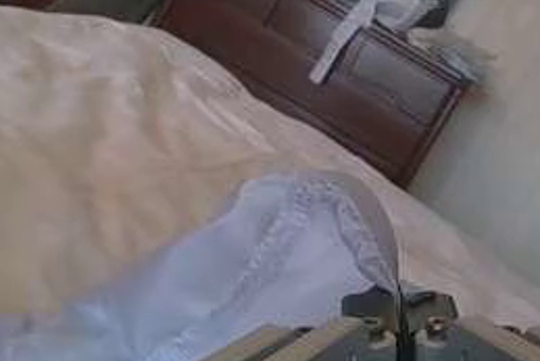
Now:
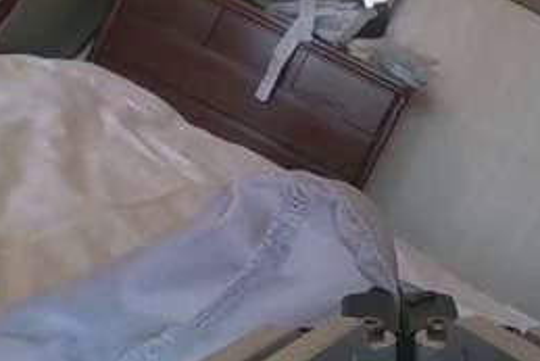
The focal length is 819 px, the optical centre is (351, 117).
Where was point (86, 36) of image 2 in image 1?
[149, 7]
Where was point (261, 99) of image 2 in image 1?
[315, 81]
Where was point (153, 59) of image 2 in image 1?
[212, 35]
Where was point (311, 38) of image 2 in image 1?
[371, 24]
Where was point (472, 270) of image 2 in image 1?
[515, 268]
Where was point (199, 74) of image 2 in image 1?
[257, 52]
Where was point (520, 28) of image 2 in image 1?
out of view
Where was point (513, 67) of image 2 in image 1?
out of view
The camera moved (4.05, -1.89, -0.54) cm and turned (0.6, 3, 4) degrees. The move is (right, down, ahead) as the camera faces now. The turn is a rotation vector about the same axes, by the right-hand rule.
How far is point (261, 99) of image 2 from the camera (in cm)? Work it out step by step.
Same point in image 1: (315, 81)
Lens distortion: small
With the camera's turn undone = (315, 81) rotated by (-0.6, -3, -4) degrees = (270, 94)
Shift in x = 270 - 261 = 9 px, too small to triangulate
Depth by eye: about 300.4 cm
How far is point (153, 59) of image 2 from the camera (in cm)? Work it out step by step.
Same point in image 1: (212, 35)
Lens distortion: small
With the camera's turn undone = (212, 35) rotated by (-0.6, -3, -4) degrees = (162, 54)
Shift in x = 162 - 153 = 9 px, too small to triangulate
Depth by eye: about 307.5 cm
